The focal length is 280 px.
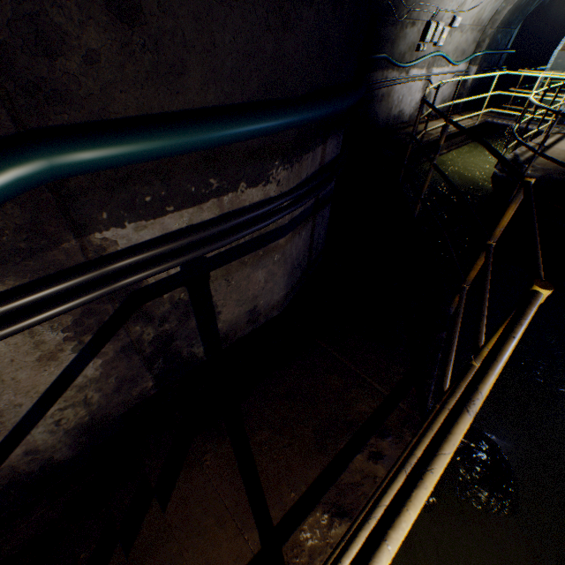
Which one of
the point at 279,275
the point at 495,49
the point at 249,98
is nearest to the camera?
the point at 249,98

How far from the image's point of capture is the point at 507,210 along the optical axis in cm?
207

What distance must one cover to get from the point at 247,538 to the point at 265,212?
5.78ft

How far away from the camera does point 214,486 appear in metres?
1.61

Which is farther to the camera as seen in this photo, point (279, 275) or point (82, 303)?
point (279, 275)

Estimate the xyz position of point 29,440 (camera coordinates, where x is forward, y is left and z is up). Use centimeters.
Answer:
(153, 137, -86)

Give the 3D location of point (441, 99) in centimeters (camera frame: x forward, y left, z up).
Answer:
(952, -537, 617)

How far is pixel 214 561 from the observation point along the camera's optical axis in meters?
1.38

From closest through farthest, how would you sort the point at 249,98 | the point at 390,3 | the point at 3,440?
the point at 249,98 → the point at 3,440 → the point at 390,3

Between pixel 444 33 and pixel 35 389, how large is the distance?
1077 cm

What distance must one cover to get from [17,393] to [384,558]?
1.68 metres

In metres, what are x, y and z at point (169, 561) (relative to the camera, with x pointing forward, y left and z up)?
(1.50, 0.60, -1.48)

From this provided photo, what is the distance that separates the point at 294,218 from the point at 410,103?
8.75 m

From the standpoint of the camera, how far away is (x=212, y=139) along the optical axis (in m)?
1.17

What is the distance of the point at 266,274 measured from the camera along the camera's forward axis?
218cm

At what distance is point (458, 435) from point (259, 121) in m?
1.36

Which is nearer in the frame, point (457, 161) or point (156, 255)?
point (156, 255)

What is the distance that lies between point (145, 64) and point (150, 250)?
717 millimetres

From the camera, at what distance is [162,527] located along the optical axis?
160cm

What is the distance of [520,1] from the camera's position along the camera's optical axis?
8.85m

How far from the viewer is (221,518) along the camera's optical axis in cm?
150

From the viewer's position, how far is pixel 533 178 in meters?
1.90
